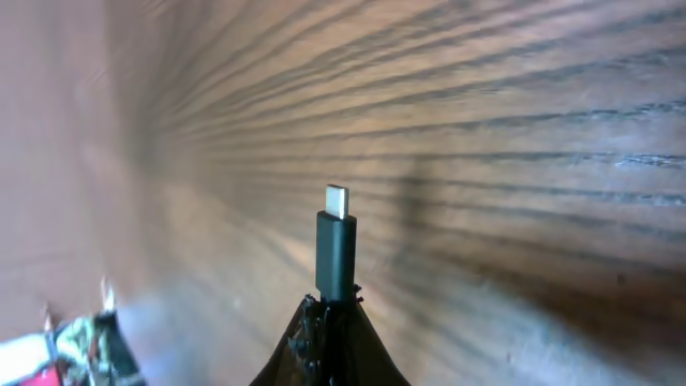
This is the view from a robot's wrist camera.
**Question:** Can you tell how far the charger seen at <334, 263> is from the camera in centimetres? Reply in plain English.
**Answer:** It's about 9cm away.

**Question:** Can you tell how far the surface at <367, 263> is from the camera in centimetres? Reply in plain English.
**Answer:** It's about 13cm away.

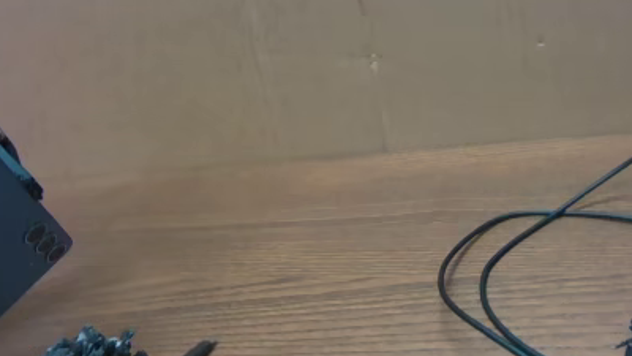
**Question:** Can you tell how far the cardboard wall seen at <383, 18> is from the camera in centimetres? Reply in plain English.
**Answer:** It's about 59cm away.

**Question:** Can you tell how far the surface at <293, 151> is from the camera in centimetres? Reply in plain English.
**Answer:** It's about 70cm away.

